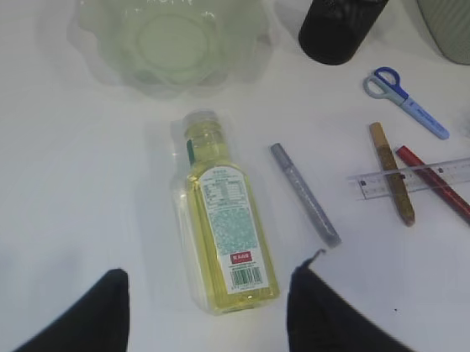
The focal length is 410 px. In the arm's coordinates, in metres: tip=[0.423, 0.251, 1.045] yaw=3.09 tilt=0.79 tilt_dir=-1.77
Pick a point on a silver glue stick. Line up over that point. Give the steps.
Silver glue stick: at (303, 192)
Where the gripper would land: (161, 345)
Error right in the picture ≈ 0.147 m
Error up in the picture ≈ 0.156 m
Picture right, in the arm's axes = (cos(yaw), sin(yaw)) = (cos(3.09), sin(3.09)) = (-0.999, 0.052)
Picture up, in the arm's axes = (-sin(yaw), cos(yaw)) = (-0.052, -0.999)
Move = error right × picture right + error up × picture up = 0.147 × (-0.999, 0.052) + 0.156 × (-0.052, -0.999) = (-0.155, -0.148) m
New position = tip + move = (0.423, 0.251) + (-0.155, -0.148) = (0.268, 0.103) m
Length of the move = √((-0.155)² + (-0.148)²) = 0.214 m
Lined up before the move (within 0.02 m)? 0.214 ≥ 0.02, so no
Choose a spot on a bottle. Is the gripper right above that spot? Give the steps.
Bottle: at (222, 223)
Where the gripper would land: (161, 345)
Error right in the picture ≈ 0.047 m
Error up in the picture ≈ 0.099 m
Picture right, in the arm's axes = (cos(yaw), sin(yaw)) = (cos(3.09), sin(3.09)) = (-0.999, 0.052)
Picture up, in the arm's axes = (-sin(yaw), cos(yaw)) = (-0.052, -0.999)
Move = error right × picture right + error up × picture up = 0.047 × (-0.999, 0.052) + 0.099 × (-0.052, -0.999) = (-0.052, -0.096) m
New position = tip + move = (0.423, 0.251) + (-0.052, -0.096) = (0.371, 0.155) m
Length of the move = √((-0.052)² + (-0.096)²) = 0.109 m
Lined up (within 0.02 m)? 0.109 ≥ 0.02, so no
